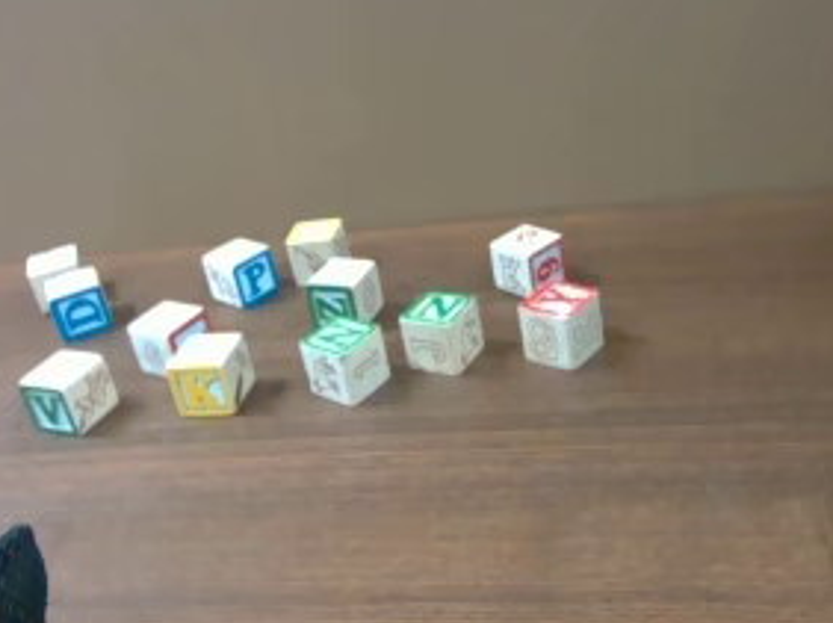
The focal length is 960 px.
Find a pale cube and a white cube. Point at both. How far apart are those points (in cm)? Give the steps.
Pale cube: at (344, 352), depth ≈ 45.8 cm
White cube: at (66, 388), depth ≈ 46.5 cm
Difference in the image plane ≈ 13.8 cm
Depth difference = 46.5 - 45.8 = 0.7 cm
Distance = √(difference in the image plane² + depth difference²) = √(13.8² + 0.7²) = 13.8 cm
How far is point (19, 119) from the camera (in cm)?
65.2
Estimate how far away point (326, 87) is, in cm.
62.3
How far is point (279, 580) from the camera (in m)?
0.364
